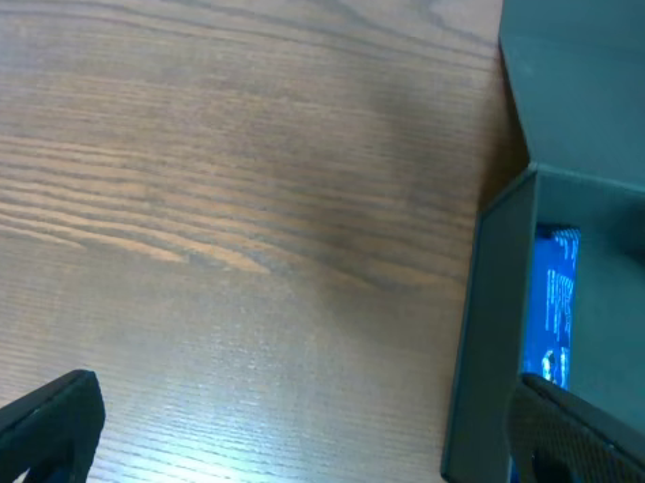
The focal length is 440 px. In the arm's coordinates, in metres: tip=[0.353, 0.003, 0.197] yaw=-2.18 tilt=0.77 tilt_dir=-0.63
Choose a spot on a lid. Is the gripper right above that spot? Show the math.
Lid: at (619, 56)
Going straight down, the gripper lands at: (295, 385)
Error right in the image ≈ 0.267 m
Error up in the image ≈ 0.261 m
Image right, in the arm's axes = (cos(yaw), sin(yaw)) = (cos(-2.18), sin(-2.18)) = (-0.572, -0.820)
Image up, in the arm's axes = (-sin(yaw), cos(yaw)) = (0.820, -0.572)
Move = error right * image right + error up * image up = 0.267 * (-0.572, -0.820) + 0.261 * (0.820, -0.572) = (0.061, -0.368) m
New position = tip + move = (0.353, 0.003) + (0.061, -0.368) = (0.414, -0.365) m
Length of the move = sqrt(0.061^2 + (-0.368)^2) = 0.373 m
Lined up (within 0.02 m)? 0.373 >= 0.02, so no
